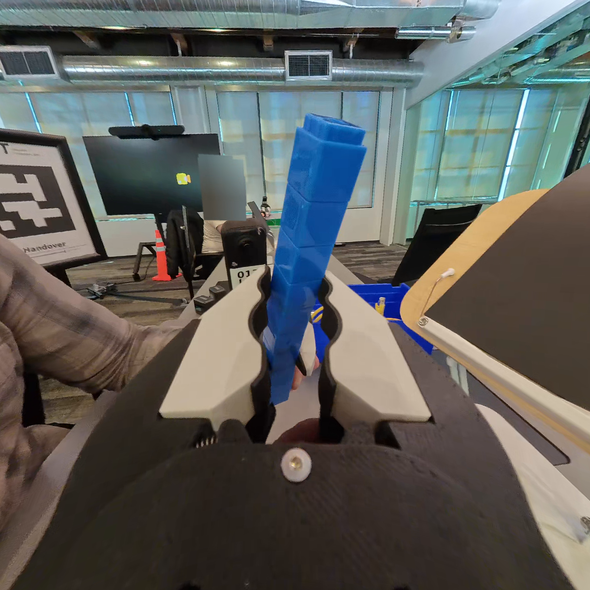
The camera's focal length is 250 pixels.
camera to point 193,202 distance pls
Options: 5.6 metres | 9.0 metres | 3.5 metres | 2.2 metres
3.5 metres
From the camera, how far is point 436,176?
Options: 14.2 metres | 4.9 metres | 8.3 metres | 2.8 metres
4.9 metres
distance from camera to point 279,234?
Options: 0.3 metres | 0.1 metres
0.1 metres
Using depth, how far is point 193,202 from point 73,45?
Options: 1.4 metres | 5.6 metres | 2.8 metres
2.8 metres
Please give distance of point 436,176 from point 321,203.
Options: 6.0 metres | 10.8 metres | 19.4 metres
6.0 metres
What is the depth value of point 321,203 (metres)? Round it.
0.1 metres
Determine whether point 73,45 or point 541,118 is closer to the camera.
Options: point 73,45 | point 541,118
point 73,45
